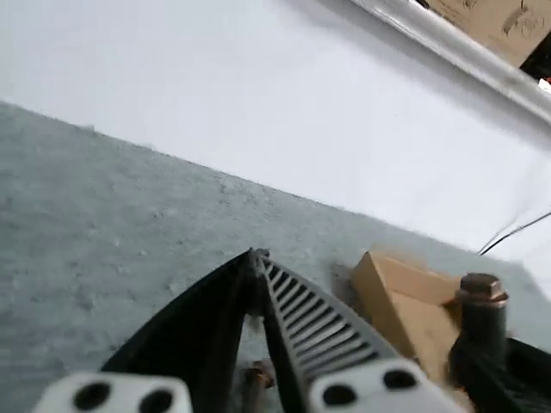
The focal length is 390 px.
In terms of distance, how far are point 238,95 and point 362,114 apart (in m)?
0.16

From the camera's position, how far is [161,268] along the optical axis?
0.984 ft

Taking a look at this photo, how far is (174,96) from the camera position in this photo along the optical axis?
0.43 meters

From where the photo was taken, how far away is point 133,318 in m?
0.25

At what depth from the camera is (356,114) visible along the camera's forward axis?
0.48 metres

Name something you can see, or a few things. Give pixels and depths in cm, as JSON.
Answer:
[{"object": "pale ledge", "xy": [448, 47], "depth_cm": 45.5}, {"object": "plain white wall", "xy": [216, 77], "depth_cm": 42.4}]

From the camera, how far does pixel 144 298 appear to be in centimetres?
27.0

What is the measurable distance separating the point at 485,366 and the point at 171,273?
219 millimetres

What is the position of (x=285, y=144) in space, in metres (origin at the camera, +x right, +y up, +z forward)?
(0.013, 0.081, 0.488)

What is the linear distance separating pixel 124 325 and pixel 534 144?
0.60 metres

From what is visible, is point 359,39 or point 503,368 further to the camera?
point 359,39

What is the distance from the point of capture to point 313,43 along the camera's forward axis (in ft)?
1.39

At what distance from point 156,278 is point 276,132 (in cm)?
25.4

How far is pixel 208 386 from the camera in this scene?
0.08 m

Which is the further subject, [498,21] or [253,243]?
[498,21]

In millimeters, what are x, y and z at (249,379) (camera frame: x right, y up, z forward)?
(-17, -112, 255)

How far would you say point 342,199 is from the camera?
557mm

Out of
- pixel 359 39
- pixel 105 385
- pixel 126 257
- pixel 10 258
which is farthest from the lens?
pixel 359 39
